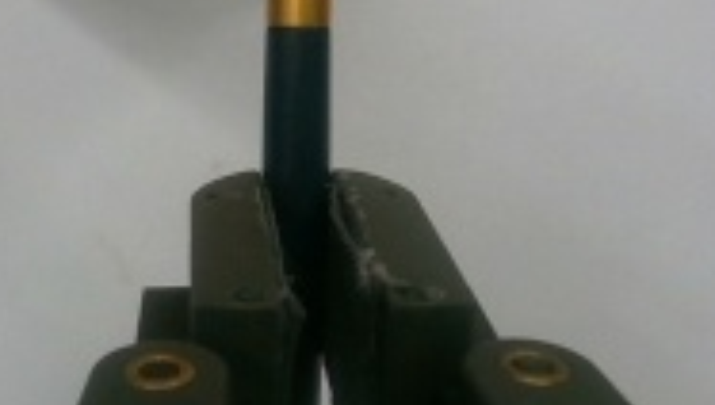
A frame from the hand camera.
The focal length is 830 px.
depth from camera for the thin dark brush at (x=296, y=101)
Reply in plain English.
It's 4.0 inches away.
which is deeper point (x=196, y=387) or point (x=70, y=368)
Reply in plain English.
Looks like point (x=70, y=368).
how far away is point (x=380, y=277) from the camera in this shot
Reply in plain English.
Roughly 3.4 inches.
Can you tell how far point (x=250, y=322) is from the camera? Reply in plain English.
Approximately 3.2 inches.
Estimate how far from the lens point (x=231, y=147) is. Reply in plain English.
Maybe 8.0 inches.
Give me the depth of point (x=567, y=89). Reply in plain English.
About 8.9 inches.
